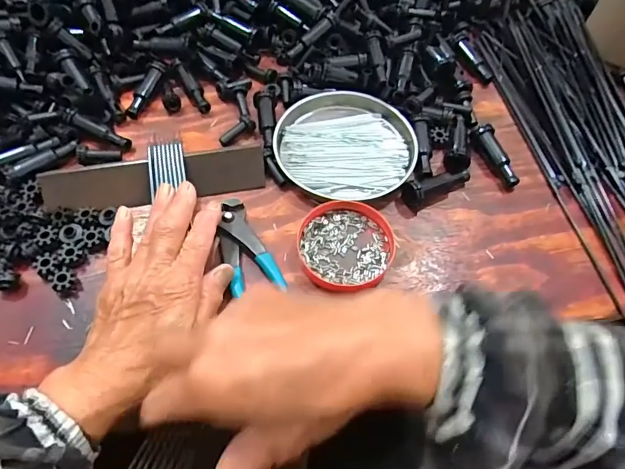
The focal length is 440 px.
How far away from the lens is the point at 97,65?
1.510 feet

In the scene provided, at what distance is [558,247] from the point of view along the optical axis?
15.24 inches

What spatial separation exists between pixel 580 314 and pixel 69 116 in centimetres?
49.1

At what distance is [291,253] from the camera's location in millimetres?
374

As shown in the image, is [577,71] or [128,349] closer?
[128,349]

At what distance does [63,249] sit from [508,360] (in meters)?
0.338

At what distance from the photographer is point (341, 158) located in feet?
1.402

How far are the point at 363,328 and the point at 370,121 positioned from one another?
0.299 m

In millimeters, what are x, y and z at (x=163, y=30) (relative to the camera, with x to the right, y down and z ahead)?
(-164, -224, 484)

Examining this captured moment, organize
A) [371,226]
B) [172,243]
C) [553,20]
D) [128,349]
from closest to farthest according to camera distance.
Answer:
[128,349], [172,243], [371,226], [553,20]

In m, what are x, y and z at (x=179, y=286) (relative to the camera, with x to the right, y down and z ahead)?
(-0.092, 0.036, 0.303)

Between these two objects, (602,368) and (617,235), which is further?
(617,235)

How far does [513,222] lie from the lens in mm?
403

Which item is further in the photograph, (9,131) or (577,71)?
(577,71)

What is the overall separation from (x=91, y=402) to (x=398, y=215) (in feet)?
0.913

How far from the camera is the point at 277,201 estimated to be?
1.323ft

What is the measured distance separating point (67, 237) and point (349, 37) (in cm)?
34.2

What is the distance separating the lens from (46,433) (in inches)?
9.56

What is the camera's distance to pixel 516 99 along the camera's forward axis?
1.592 feet

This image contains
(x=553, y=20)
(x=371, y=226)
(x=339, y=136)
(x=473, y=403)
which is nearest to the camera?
(x=473, y=403)

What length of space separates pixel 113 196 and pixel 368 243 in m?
0.226

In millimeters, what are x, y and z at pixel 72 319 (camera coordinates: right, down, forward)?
(-187, 66, 342)

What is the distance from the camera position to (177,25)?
0.487m
